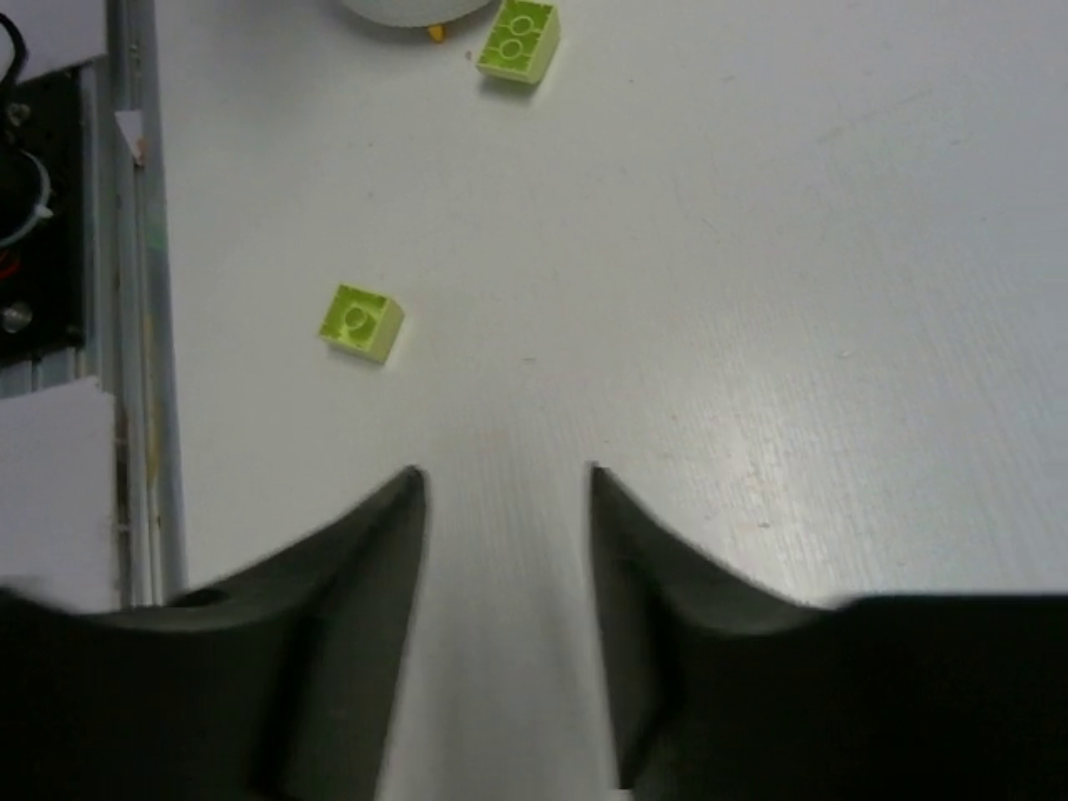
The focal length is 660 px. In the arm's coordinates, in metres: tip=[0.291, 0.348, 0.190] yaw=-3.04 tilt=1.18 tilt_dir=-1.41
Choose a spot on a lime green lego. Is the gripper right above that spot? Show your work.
Lime green lego: pixel (524, 37)
Going straight down, the gripper lands at: (571, 546)
Offset right in the picture ≈ -0.020 m
Offset up in the picture ≈ 0.277 m
Picture right, in the arm's axes = (cos(yaw), sin(yaw)) = (cos(-3.04), sin(-3.04)) = (-0.995, -0.101)
Picture up, in the arm's axes = (-sin(yaw), cos(yaw)) = (0.101, -0.995)
Move = offset right × picture right + offset up × picture up = -0.020 × (-0.995, -0.101) + 0.277 × (0.101, -0.995) = (0.048, -0.274) m
Target = tip + move = (0.291, 0.348) + (0.048, -0.274) = (0.339, 0.074) m
Length of the move = √(0.048² + (-0.274)²) = 0.278 m
Lined up (within 0.02 m)? 0.278 ≥ 0.02, so no
